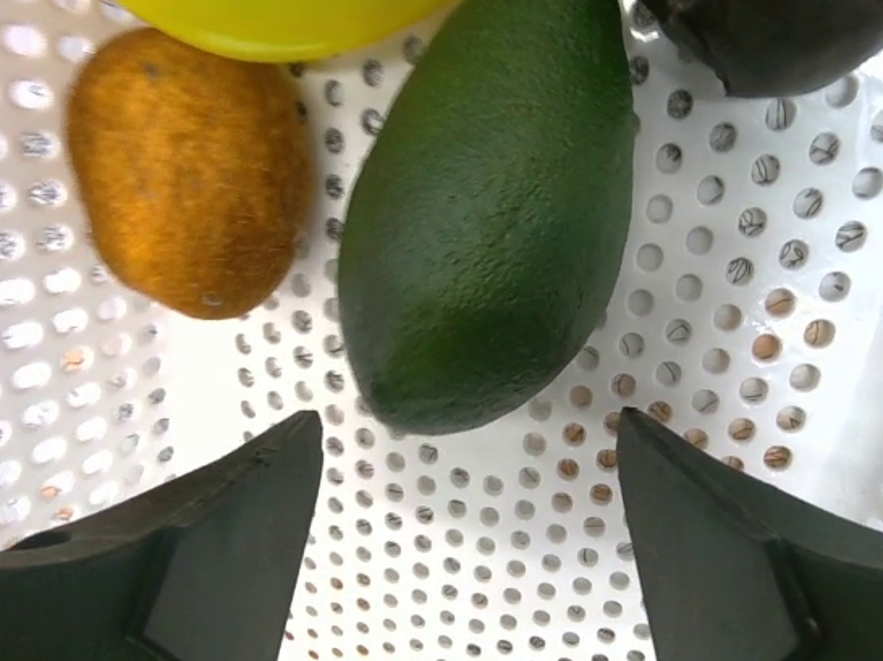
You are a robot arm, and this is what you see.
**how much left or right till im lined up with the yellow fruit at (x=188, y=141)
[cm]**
Left: 5.9 cm

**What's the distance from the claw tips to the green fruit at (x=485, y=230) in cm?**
Approx. 5.5 cm

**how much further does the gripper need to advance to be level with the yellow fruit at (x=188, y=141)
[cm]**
Approx. 3.6 cm

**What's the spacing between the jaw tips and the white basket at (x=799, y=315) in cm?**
Approx. 8.3 cm

